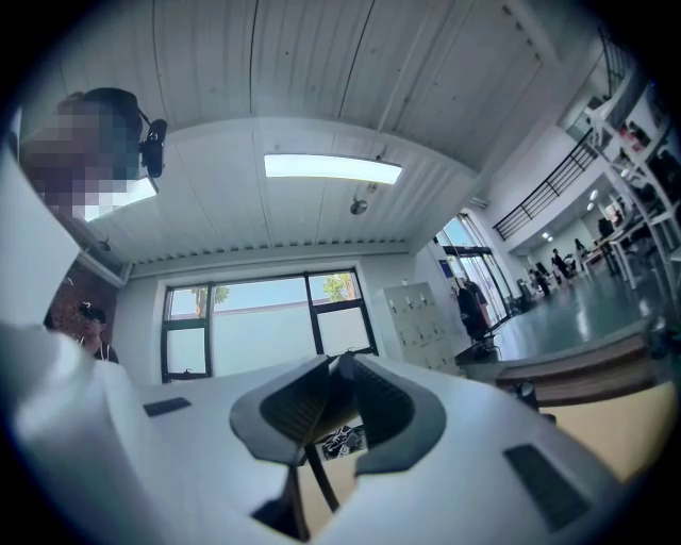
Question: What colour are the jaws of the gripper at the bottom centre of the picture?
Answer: Black or dark grey.

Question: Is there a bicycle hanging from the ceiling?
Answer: No, there is not.

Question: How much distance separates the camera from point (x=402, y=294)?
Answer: 7.1 ft

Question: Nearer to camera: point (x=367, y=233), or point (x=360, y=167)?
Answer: Point (x=360, y=167)

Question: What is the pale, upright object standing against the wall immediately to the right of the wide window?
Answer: It is a set of lockers.

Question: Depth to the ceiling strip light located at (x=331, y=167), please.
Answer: 3.7 ft

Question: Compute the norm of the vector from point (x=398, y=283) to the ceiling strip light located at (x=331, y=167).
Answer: 7.4 ft

